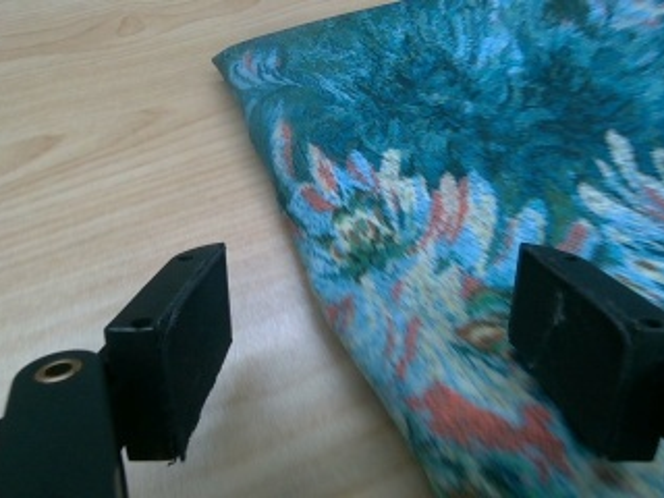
Operator: Let me check the distance from the surface at <584, 320> to the surface at <492, 343>.
Robot: 0.034 m
Operator: please estimate depth for the surface at <364, 391>
Robot: 0.115 m
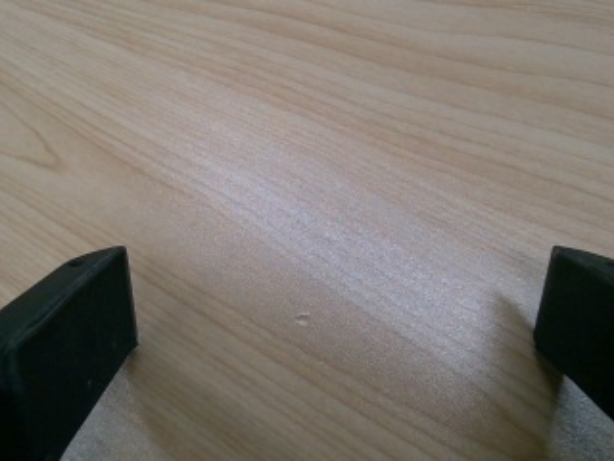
Operator: Let me check the distance from the surface at <183, 70> to the surface at <342, 423>.
Robot: 0.120 m
Operator: please estimate depth for the surface at <116, 89>
Robot: 0.137 m
